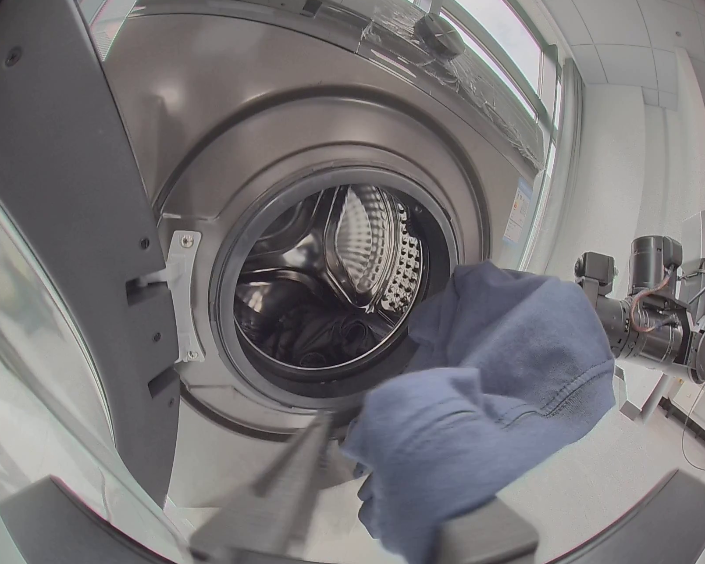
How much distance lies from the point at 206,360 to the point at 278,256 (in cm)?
30.7

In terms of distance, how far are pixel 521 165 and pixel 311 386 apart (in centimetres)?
47.5

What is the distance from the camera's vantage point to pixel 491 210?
0.291m

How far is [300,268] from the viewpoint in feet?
1.676

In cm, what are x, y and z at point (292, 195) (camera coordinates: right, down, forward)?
(-5.1, -7.3, 18.4)

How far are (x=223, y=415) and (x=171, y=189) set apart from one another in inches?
9.96

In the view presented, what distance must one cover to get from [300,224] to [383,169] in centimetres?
30.2

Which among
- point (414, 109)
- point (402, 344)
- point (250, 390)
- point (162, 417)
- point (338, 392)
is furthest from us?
point (402, 344)

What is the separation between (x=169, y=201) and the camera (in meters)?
0.146

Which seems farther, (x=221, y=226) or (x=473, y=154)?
(x=473, y=154)

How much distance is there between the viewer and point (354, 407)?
325 mm

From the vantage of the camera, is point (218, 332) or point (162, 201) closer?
point (162, 201)

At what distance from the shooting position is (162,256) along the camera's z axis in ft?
0.414

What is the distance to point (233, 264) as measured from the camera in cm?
18.4

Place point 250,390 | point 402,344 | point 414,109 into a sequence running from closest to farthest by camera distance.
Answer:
point 414,109, point 250,390, point 402,344

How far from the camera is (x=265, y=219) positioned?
0.597 ft

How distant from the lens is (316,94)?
0.160 metres

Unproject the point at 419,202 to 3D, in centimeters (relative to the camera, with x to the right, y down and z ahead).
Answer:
(7.4, -8.9, 24.2)

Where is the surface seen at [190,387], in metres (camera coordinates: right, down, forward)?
(-0.180, 0.114, 0.204)

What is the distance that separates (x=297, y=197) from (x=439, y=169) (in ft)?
0.544

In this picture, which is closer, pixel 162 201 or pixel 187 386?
pixel 162 201

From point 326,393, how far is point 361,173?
0.290 metres

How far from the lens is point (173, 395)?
0.141 m
